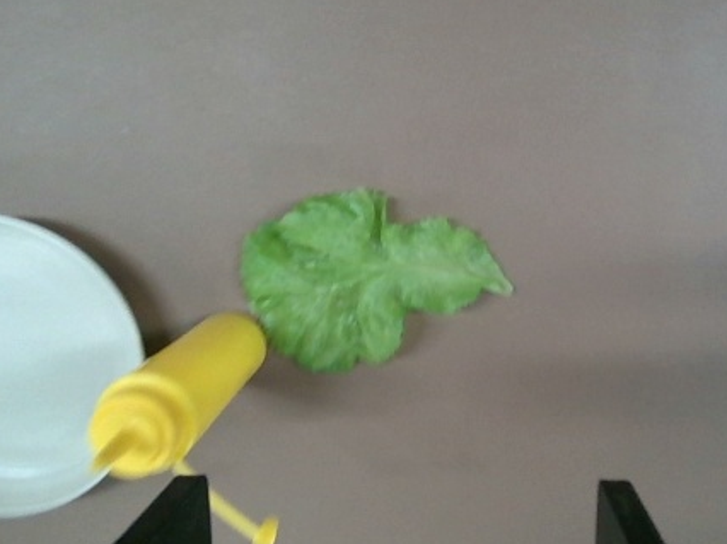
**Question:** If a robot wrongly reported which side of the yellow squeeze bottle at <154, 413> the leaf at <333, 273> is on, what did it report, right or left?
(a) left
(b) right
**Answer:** a

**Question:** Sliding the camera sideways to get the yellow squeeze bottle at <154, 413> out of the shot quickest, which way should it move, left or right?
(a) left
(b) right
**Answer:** b

